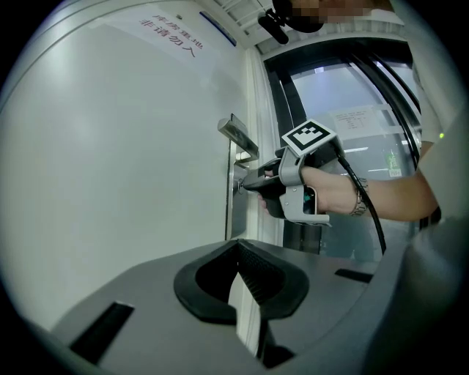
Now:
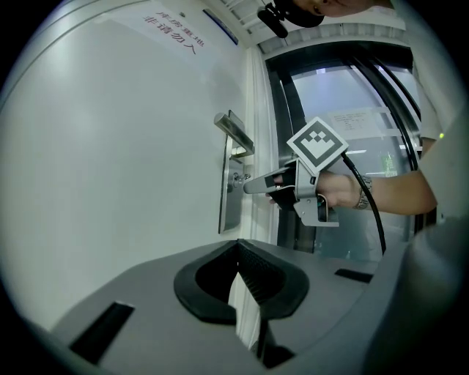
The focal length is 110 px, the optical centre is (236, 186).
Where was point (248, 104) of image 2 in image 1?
[249, 106]
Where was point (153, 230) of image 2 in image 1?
[160, 242]
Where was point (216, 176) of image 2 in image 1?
[220, 182]
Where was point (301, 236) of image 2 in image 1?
[306, 237]
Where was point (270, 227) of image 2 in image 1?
[276, 231]
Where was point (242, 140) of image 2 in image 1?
[247, 146]
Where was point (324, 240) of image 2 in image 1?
[328, 240]
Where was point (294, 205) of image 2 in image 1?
moved
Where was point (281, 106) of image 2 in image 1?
[282, 107]
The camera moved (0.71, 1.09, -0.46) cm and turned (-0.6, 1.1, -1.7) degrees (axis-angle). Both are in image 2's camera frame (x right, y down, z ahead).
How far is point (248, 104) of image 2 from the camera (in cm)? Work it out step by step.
In image 1: (249, 106)
Lens distortion: too large to triangulate
Estimated depth ≈ 36.4 cm
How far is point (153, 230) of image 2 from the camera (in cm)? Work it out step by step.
In image 1: (160, 242)
Lens distortion: too large to triangulate
Estimated depth ≈ 13.0 cm
